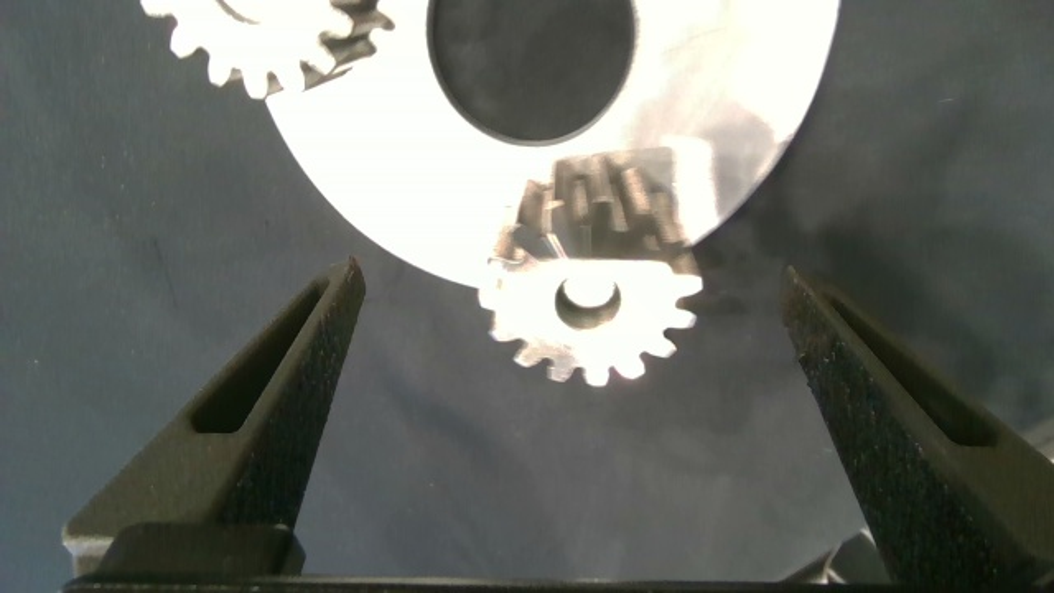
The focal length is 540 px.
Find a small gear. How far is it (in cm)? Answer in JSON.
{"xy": [595, 270], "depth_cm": 11.0}
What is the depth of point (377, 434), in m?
0.205
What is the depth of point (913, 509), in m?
0.078
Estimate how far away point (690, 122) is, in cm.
13.9
